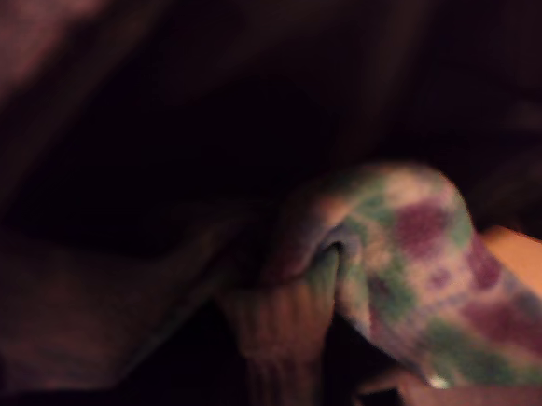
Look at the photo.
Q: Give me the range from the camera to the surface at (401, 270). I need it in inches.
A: About 5.1 in.
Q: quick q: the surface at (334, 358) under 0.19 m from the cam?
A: Yes.
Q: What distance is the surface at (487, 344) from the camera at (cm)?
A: About 14.1 cm.
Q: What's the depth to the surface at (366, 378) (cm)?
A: About 8.1 cm.
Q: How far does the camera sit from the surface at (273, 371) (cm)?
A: About 9.2 cm.
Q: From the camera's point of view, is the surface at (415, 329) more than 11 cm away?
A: Yes.
